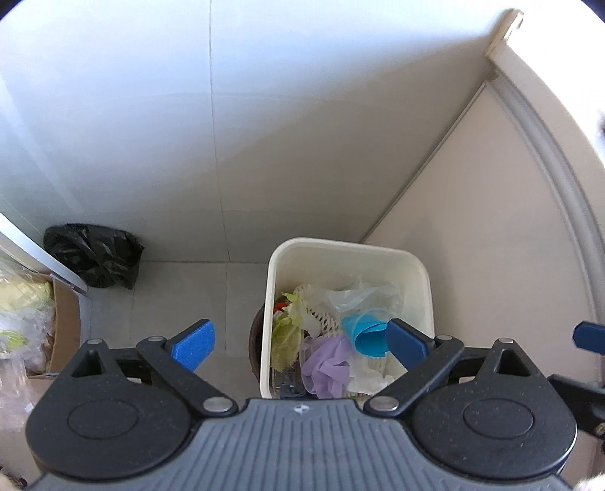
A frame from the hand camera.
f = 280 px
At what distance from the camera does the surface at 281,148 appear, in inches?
14.8 inches.
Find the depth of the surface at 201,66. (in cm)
24.2 centimetres.
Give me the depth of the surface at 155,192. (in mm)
435 millimetres.
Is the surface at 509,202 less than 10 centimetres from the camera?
No.
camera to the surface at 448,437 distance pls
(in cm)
4.5 centimetres.
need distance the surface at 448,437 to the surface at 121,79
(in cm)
39.5 centimetres.
